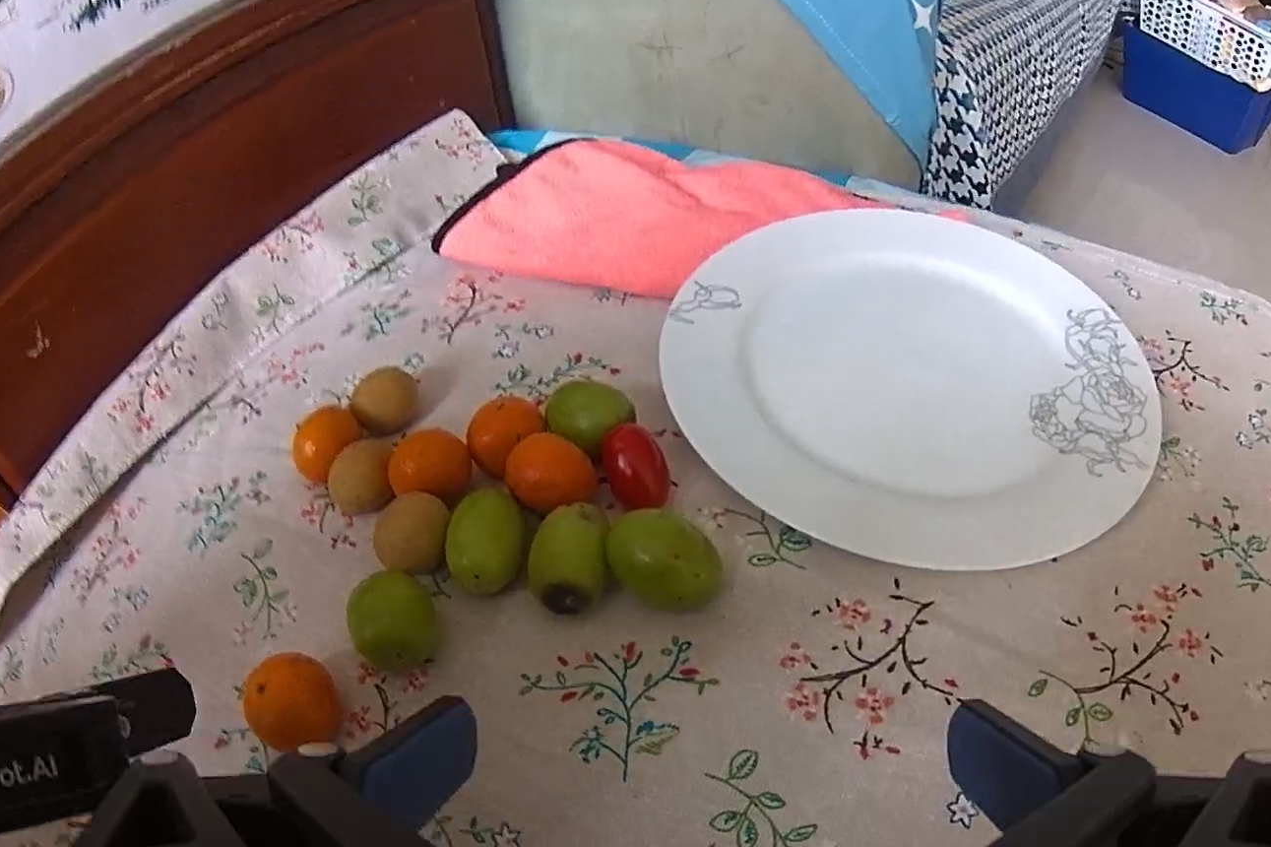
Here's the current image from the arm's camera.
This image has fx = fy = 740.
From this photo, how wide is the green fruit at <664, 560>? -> 38 mm
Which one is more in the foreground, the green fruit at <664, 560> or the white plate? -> the green fruit
